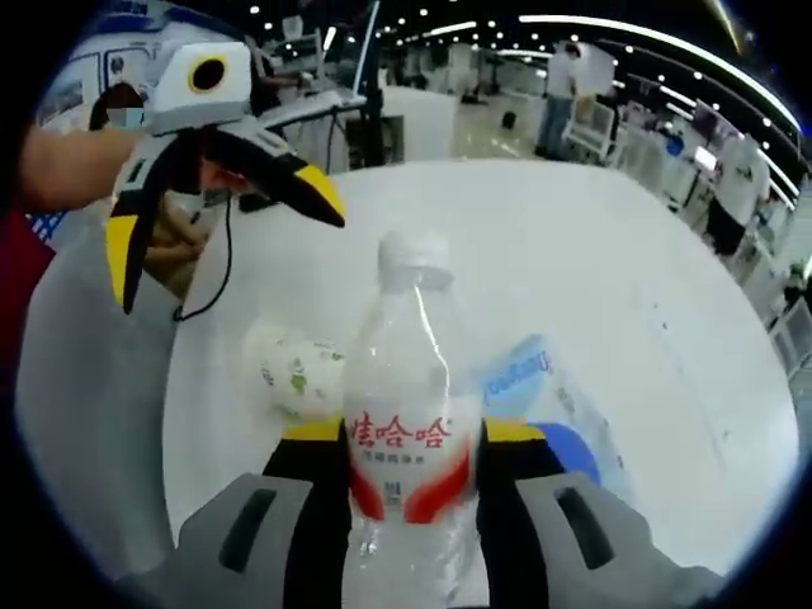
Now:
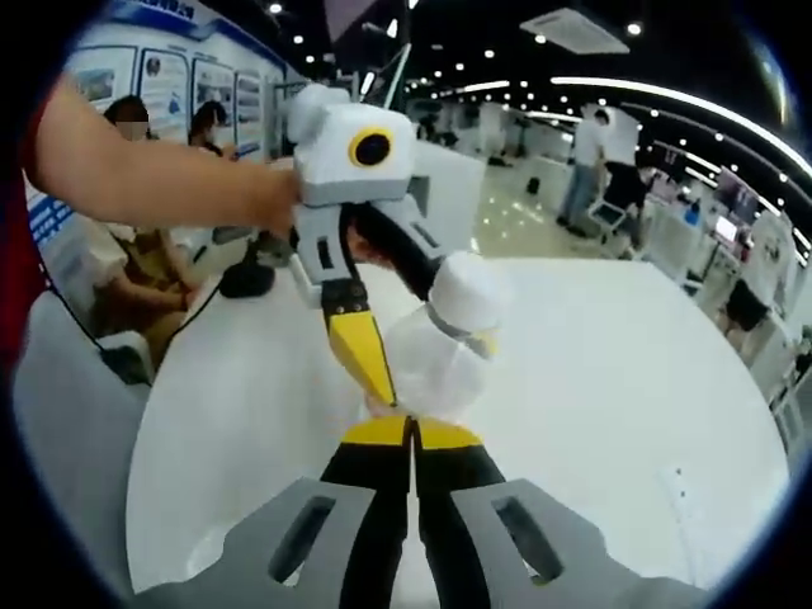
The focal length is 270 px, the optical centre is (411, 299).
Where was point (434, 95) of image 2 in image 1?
[400, 42]
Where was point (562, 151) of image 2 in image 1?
[537, 86]
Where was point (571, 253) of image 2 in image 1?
hidden
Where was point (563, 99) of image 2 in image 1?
[534, 36]
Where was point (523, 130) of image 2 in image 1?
[495, 68]
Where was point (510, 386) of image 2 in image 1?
[485, 232]
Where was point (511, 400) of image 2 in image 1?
[488, 239]
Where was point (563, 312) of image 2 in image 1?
[527, 193]
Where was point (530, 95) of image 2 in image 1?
[500, 34]
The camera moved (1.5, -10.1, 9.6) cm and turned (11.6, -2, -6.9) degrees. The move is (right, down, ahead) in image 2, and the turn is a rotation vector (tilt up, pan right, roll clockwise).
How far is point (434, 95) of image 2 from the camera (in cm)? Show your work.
Same point in image 1: (400, 42)
Lens distortion: too large to triangulate
Depth ≈ 410.4 cm
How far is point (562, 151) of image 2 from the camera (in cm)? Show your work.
Same point in image 1: (537, 86)
Lens distortion: too large to triangulate
Depth ≈ 382.7 cm
